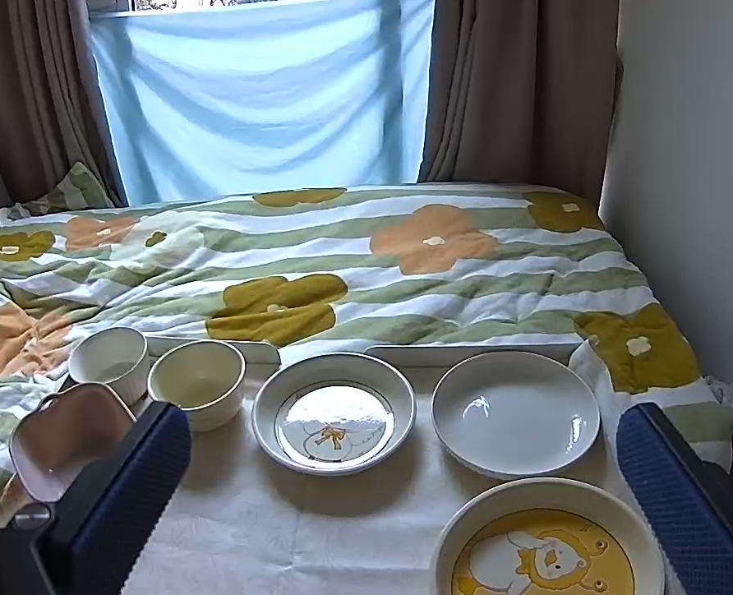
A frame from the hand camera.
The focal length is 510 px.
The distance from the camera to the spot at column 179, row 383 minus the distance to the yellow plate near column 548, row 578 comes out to 20.6 centimetres.
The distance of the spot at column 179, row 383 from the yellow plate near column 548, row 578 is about 44.0 centimetres.
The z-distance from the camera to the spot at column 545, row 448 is 48.1 centimetres.
